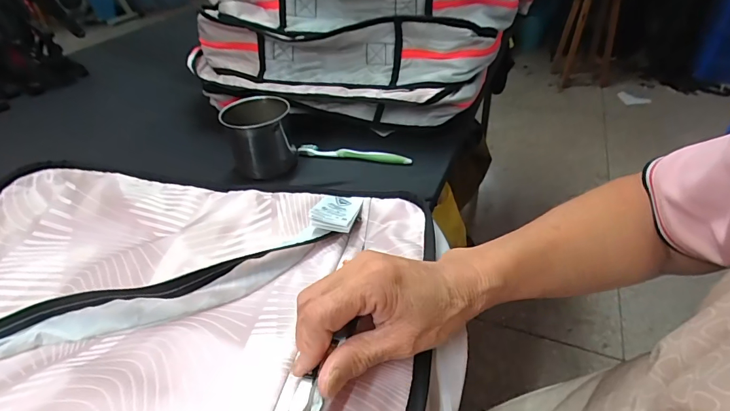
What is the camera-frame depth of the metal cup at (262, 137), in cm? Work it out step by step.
Edges: (257, 96), (257, 180)
Actual size across the line of sight ≈ 13.0 cm
Size in pixels = 180 - 96 = 84 px
Focal length ≈ 400 px
Depth = focal length · actual size / size in pixels = 400 · 13.0 / 84 = 61.9 cm
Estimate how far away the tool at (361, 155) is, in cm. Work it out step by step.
Edges: (296, 149), (412, 160)
Actual size across the line of sight ≈ 18.4 cm
Size in pixels = √((412 - 296)² + (160 - 149)²) = 117 px
Depth = focal length · actual size / size in pixels = 400 · 18.4 / 117 = 62.9 cm
